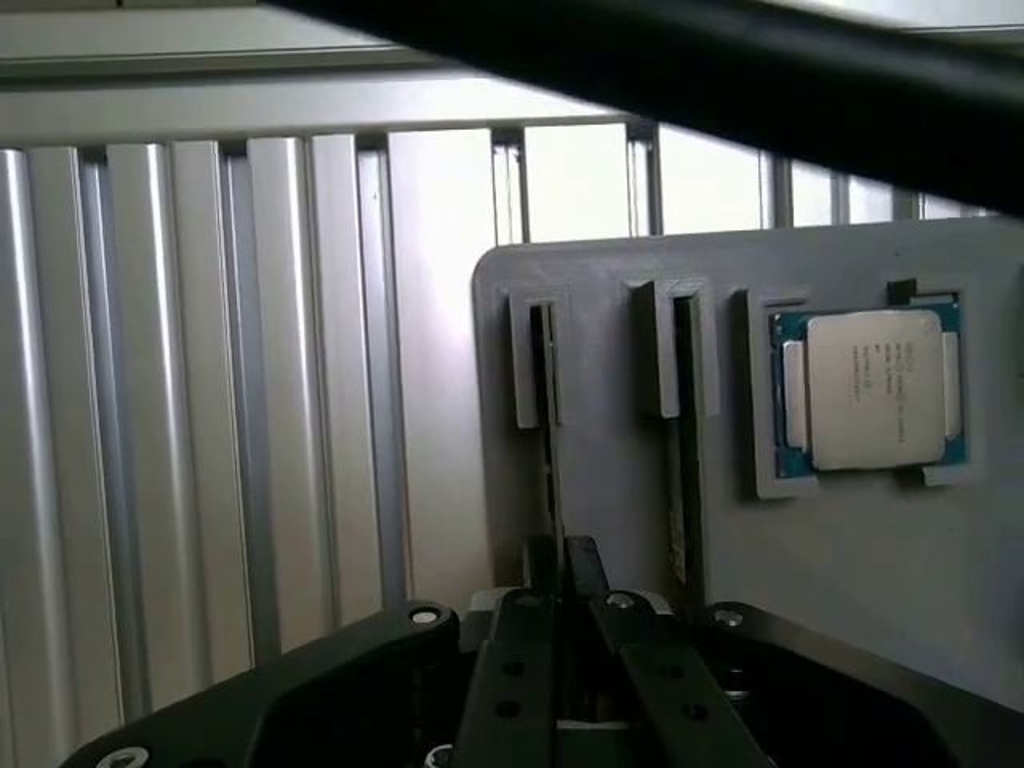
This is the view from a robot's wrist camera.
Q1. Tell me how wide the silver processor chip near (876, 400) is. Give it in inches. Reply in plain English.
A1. A grasp on the silver processor chip near (876, 400) requires a jaw opening of about 1.5 inches.

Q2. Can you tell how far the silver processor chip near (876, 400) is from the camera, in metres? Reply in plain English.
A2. The depth of the silver processor chip near (876, 400) is 0.167 metres.

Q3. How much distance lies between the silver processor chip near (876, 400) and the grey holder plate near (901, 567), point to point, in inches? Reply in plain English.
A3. Measured point to point, the silver processor chip near (876, 400) and the grey holder plate near (901, 567) are 2.2 inches apart.

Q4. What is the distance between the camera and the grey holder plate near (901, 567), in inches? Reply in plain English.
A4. The grey holder plate near (901, 567) sits 7.2 inches from the camera.

